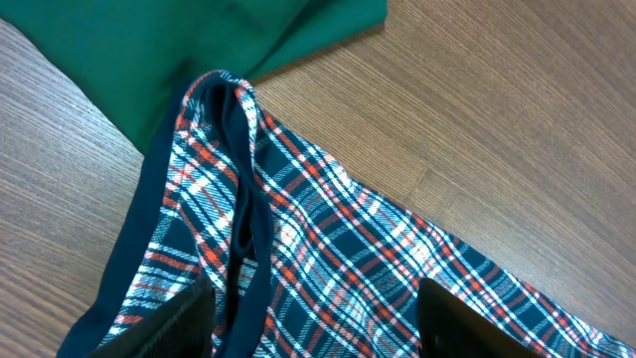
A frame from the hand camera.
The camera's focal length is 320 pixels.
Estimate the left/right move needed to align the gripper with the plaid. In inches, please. right 1.2 inches
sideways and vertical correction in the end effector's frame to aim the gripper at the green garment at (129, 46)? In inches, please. left 4.2 inches and up 2.4 inches
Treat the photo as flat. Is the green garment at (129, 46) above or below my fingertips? above
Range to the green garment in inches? approx. 7.1 inches
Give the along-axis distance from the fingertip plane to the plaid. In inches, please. approx. 5.4 inches
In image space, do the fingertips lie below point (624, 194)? yes
